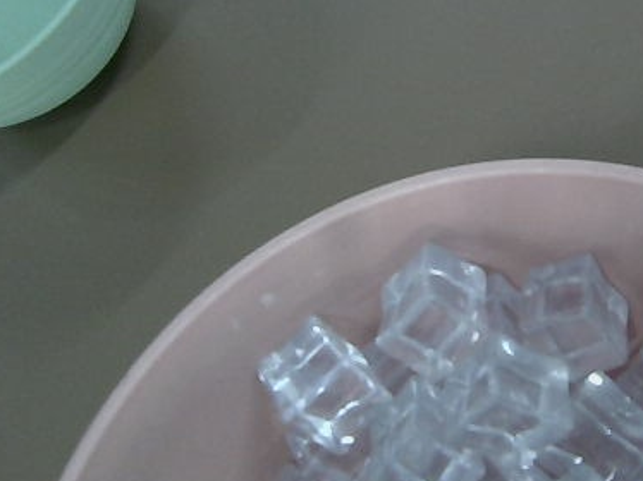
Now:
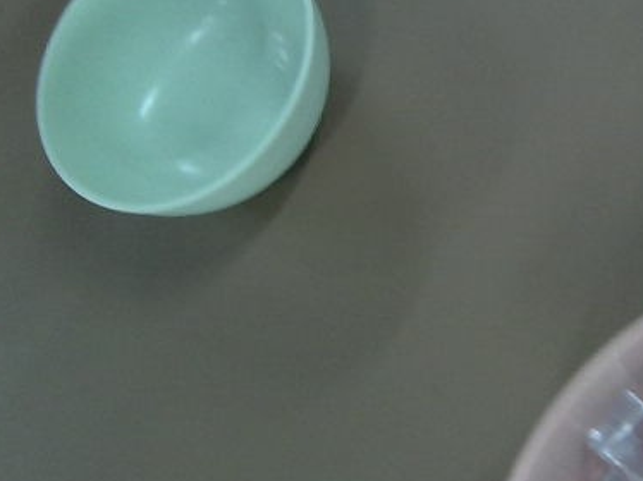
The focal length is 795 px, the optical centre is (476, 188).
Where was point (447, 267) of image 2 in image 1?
[219, 218]
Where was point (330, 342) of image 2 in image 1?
[77, 287]
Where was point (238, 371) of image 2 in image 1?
out of view
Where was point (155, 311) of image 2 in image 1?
out of view
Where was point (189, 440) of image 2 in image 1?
out of view
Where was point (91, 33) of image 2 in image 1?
out of view
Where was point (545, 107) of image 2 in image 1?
[356, 65]
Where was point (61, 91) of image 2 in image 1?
out of view
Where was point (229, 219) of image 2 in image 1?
[5, 149]
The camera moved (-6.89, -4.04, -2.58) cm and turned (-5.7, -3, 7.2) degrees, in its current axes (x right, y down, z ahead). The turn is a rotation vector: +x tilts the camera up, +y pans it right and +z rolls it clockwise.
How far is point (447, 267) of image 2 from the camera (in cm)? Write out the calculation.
Same point in image 1: (219, 218)
Lens distortion: small
With the camera's turn undone = (219, 218) rotated by (5.7, 3, -7.2) degrees = (265, 168)
Parallax in x = 265 - 447 = -182 px
Pixels from centre = 265 - 476 = -211 px
Depth = (focal length * move right - pixels from centre * move ahead) / parallax = (795 * (-6.89) - (-211) * (-2.58)) / (-182) = (-5477.55 - 544.38) / (-182) = -6021.93 / (-182) = 33.1 cm
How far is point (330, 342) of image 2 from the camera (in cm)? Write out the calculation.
Same point in image 1: (77, 287)
Lens distortion: small
With the camera's turn undone = (77, 287) rotated by (5.7, 3, -7.2) degrees = (141, 251)
Parallax in x = 141 - 330 = -189 px
Pixels from centre = 141 - 476 = -335 px
Depth = (focal length * move right - pixels from centre * move ahead) / parallax = (795 * (-6.89) - (-335) * (-2.58)) / (-189) = (-5477.55 - 864.3) / (-189) = -6341.85 / (-189) = 33.6 cm
